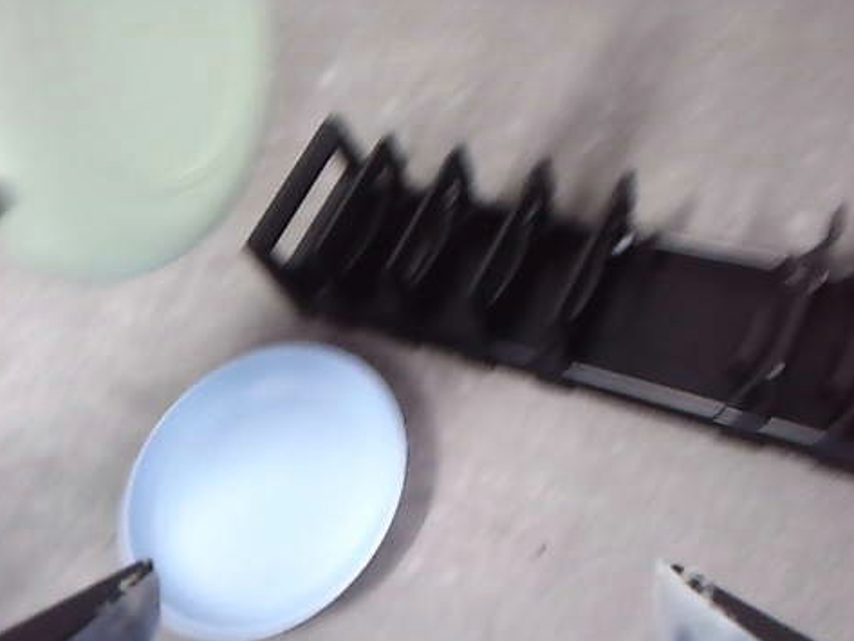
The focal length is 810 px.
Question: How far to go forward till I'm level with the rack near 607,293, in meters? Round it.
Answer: Around 0.39 m.

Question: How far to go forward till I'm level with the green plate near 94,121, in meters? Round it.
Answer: Around 0.23 m.

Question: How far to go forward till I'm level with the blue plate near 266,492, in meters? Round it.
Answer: Around 0.37 m.

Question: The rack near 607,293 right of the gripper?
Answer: Yes.

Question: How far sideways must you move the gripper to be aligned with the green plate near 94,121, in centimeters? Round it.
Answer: 13 cm to the left.

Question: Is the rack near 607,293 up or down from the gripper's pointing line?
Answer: Down.

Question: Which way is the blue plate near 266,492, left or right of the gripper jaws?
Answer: Left.

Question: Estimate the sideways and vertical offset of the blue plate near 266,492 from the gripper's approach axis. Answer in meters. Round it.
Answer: 0.10 m to the left, then 0.16 m down.

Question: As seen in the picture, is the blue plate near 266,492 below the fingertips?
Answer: No.

